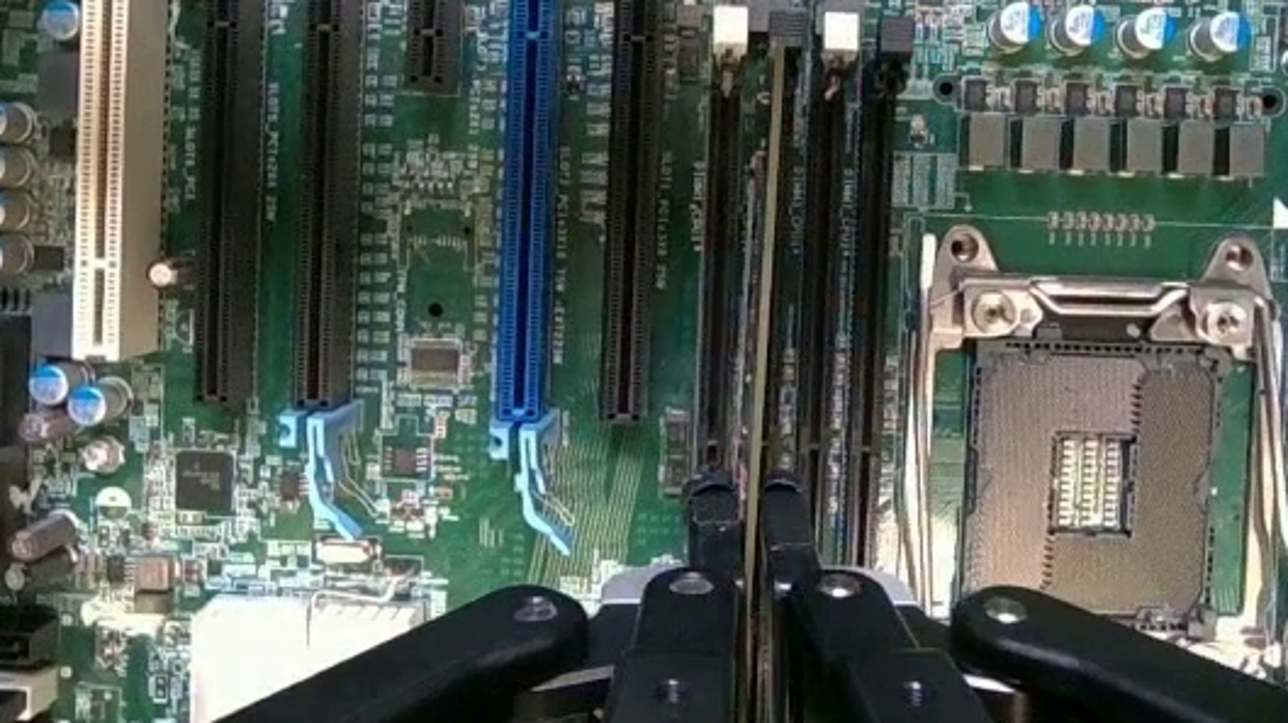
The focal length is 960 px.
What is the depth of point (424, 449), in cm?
19.7
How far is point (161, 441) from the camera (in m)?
0.198
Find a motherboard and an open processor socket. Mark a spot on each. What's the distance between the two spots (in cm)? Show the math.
Motherboard: at (439, 232), depth ≈ 19.6 cm
Open processor socket: at (1084, 466), depth ≈ 19.3 cm
Gap across the image ≈ 14.0 cm
Depth gap = 19.6 - 19.3 = 0.3 cm
Total distance = √(gap across the image² + depth gap²) = √(14.0² + 0.3²) = 14.0 cm
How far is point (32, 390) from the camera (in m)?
0.189
